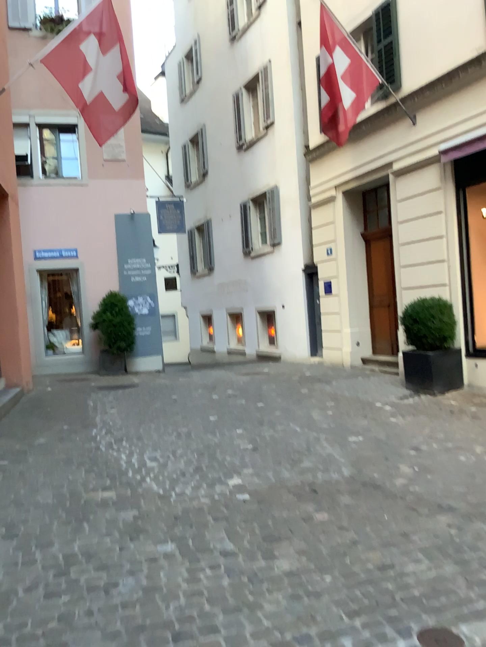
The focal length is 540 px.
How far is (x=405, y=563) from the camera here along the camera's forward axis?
284cm

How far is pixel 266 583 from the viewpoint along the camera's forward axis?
2602 millimetres

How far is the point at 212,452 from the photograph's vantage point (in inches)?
197

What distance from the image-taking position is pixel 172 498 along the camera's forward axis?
3795mm

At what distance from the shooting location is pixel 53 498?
379cm

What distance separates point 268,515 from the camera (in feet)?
11.4

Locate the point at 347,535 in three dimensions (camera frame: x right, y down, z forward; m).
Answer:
(0.62, 1.30, 3.18)

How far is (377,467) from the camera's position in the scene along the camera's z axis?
177 inches

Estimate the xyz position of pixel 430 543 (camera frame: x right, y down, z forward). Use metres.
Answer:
(1.07, 1.30, 3.08)

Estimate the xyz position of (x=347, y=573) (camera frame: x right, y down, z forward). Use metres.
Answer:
(0.53, 1.30, 2.72)

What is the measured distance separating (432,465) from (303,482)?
121 centimetres

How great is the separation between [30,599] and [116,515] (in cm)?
102

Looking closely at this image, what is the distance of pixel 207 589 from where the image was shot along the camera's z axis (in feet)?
8.33

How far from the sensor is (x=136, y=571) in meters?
2.71
